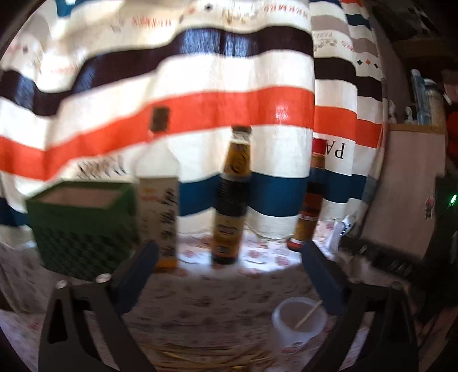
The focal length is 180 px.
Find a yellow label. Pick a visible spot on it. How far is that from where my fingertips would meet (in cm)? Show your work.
Where the fingertips would meet: pixel (227, 236), depth ≈ 13.1 cm
Yellow label: pixel (228, 231), depth ≈ 29.2 cm
Ahead = object depth − fingertip depth = 29.2 − 13.1 = 16.1 cm
Right of the fingertips ≈ 0.1 cm
Down from the fingertips ≈ 3.4 cm
Distance = √(ahead² + right² + down²) = √(16.1² + 0.1² + 3.4²) = 16.5 cm
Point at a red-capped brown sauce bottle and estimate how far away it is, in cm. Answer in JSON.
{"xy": [310, 200], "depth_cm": 34.5}
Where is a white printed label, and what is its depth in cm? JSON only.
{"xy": [160, 200], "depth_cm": 22.8}
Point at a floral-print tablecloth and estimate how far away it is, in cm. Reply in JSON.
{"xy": [217, 309], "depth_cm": 28.8}
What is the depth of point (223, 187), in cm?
28.1
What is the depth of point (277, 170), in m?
0.256
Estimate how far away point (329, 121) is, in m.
0.313
